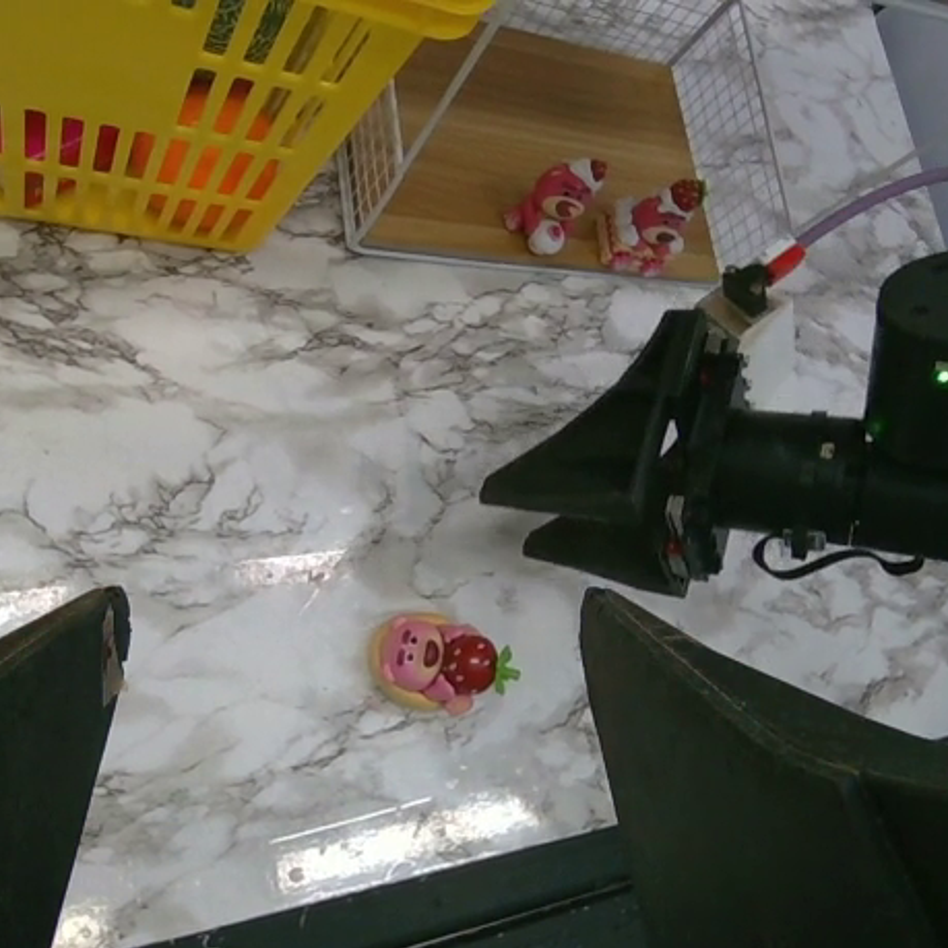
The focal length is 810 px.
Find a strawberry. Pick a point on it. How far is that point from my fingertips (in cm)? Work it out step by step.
Where the fingertips would meet: pixel (350, 607), depth ≈ 14.9 cm
Strawberry: pixel (474, 666), depth ≈ 41.5 cm
Forward = object depth − fingertip depth = 41.5 − 14.9 = 26.6 cm
Right of the fingertips ≈ 5.2 cm
Down from the fingertips ≈ 6.3 cm
Total distance = √(forward² + right² + down²) = √(26.6² + 5.2² + 6.3²) = 27.8 cm
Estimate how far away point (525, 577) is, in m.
0.497
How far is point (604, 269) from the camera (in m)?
0.567
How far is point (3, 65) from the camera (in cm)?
30.5
